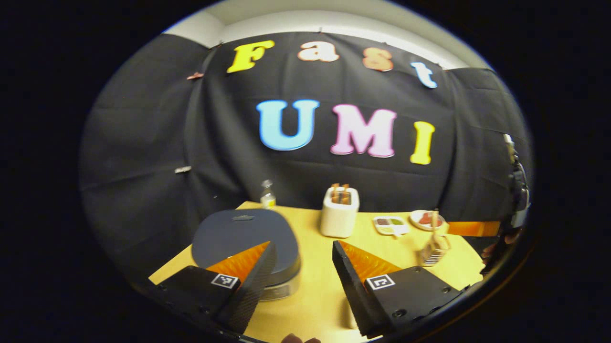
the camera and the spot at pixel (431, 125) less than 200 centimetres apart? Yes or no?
Yes
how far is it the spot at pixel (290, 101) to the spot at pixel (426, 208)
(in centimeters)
About 112.5 centimetres, straight-line.
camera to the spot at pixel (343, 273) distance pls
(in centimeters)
Roughly 9.2 centimetres.
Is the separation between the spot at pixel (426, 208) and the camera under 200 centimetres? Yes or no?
Yes
